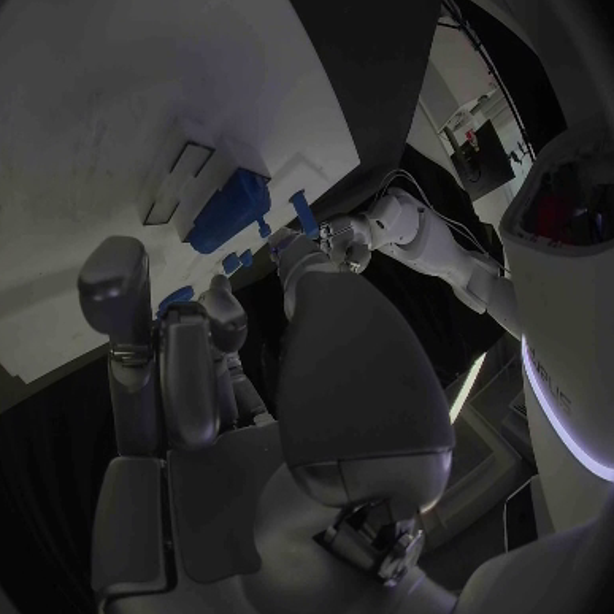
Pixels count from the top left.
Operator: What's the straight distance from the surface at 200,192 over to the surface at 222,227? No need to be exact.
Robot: 1 in
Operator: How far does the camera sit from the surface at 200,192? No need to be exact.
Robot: 4 in
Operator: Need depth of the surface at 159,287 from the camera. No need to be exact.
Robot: 9 in
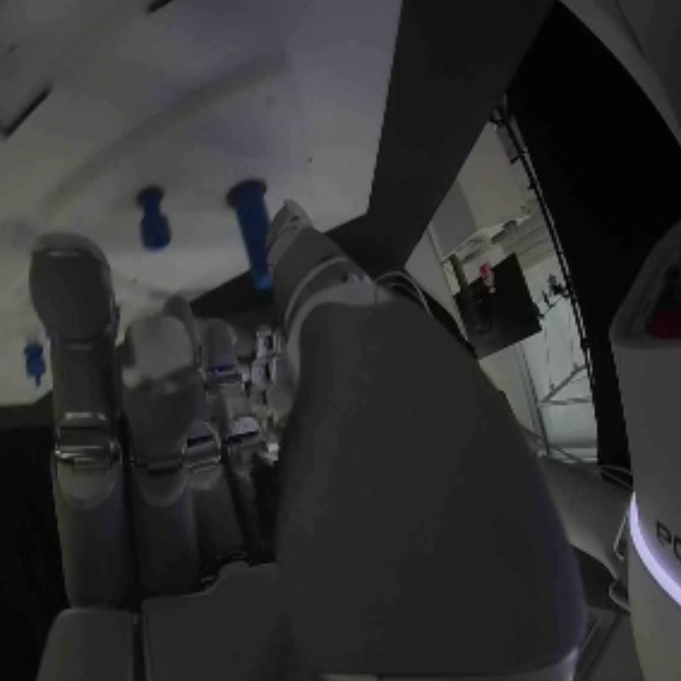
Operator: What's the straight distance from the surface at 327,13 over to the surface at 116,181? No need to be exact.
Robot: 4 in
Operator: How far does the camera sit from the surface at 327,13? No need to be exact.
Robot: 4 in
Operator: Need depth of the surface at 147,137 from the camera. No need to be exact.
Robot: 4 in
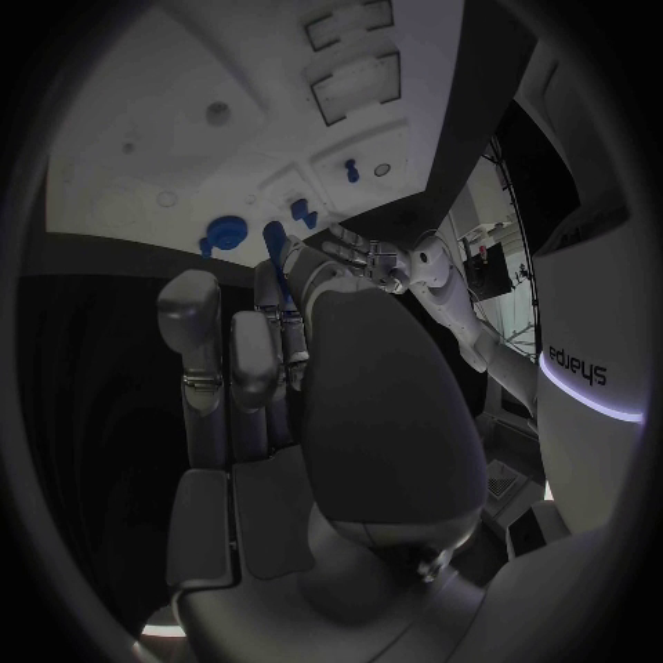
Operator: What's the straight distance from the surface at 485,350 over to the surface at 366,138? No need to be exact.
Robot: 21 in
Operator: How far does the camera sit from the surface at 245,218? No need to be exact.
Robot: 9 in
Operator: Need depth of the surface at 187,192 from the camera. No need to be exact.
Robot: 6 in
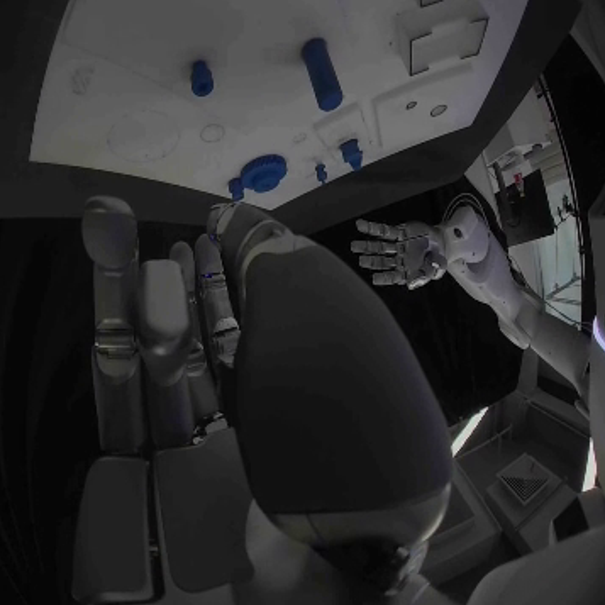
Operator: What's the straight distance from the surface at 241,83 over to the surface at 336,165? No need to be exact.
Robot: 9 in
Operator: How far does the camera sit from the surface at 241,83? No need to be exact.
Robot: 5 in
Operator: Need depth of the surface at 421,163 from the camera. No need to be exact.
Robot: 16 in
